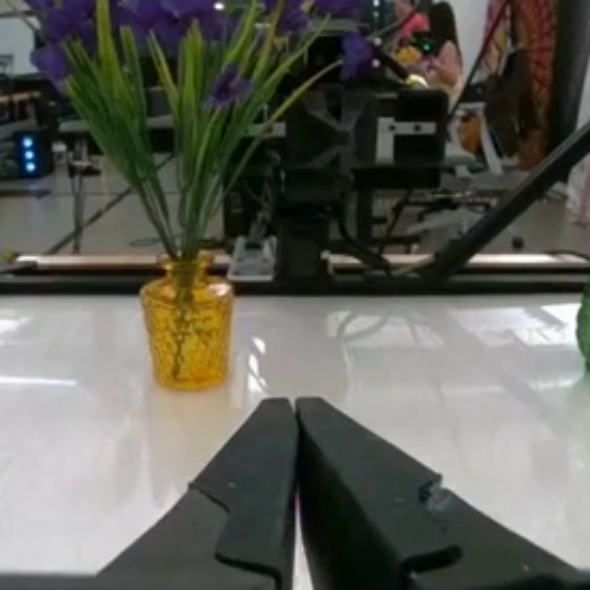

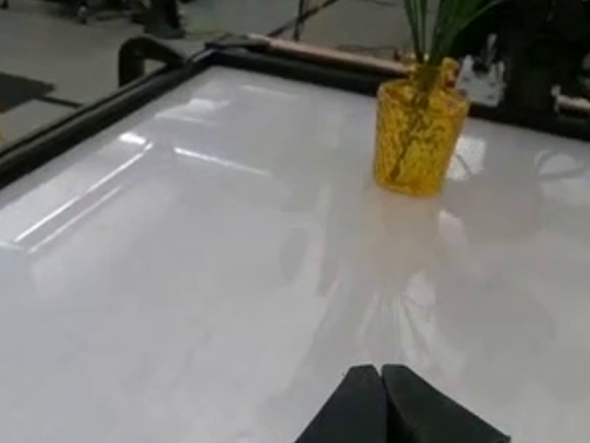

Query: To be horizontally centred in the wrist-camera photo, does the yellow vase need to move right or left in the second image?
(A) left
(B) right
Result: (A)
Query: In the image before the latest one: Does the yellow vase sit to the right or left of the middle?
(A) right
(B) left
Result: (B)
